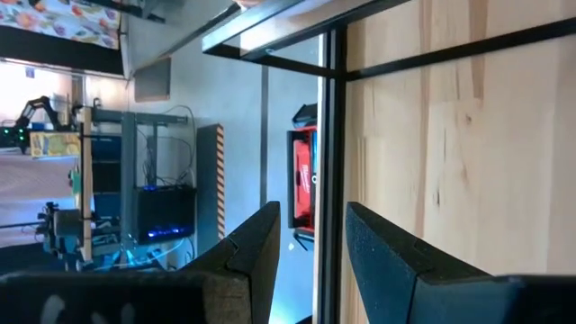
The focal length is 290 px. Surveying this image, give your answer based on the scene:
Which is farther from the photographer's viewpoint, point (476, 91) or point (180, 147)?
point (180, 147)

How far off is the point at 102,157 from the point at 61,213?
1.886 feet

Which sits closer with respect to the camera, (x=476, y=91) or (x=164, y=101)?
(x=476, y=91)

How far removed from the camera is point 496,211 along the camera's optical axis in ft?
0.753

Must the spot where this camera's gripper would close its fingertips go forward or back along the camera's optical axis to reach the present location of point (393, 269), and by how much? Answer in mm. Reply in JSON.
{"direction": "back", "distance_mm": 42}

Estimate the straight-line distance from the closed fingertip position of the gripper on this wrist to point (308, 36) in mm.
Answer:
133

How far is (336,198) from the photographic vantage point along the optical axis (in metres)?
0.344

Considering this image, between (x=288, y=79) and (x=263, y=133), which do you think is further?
(x=263, y=133)

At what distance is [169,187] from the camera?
272.9 centimetres

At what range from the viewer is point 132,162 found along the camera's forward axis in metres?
2.769

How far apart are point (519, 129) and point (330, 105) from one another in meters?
0.179

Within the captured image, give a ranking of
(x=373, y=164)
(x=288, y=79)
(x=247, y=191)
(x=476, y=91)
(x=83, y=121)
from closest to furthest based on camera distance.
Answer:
(x=476, y=91) → (x=373, y=164) → (x=288, y=79) → (x=247, y=191) → (x=83, y=121)

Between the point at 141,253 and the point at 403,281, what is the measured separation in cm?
388.6

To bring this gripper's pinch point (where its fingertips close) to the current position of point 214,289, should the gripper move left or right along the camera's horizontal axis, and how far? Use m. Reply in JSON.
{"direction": "left", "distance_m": 0.020}

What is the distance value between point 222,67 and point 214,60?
17.7 centimetres

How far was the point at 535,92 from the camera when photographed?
0.210m

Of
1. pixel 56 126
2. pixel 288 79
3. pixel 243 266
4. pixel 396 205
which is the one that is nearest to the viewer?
pixel 243 266

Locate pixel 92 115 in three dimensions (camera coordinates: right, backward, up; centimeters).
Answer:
(-183.5, -268.1, 45.4)

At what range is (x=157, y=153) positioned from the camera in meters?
3.102

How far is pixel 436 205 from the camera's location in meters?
0.265

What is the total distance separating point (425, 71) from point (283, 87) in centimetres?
158.8

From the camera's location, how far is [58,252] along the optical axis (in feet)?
8.591

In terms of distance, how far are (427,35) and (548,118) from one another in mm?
122

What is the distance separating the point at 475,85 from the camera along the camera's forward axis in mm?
239

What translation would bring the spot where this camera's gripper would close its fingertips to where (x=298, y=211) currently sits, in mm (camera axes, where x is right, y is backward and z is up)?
(20, -938, -151)

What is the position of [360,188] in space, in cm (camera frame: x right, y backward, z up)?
(7.9, -32.8, -2.7)

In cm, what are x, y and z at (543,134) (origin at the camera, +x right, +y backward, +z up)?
(18.2, -20.7, 2.2)
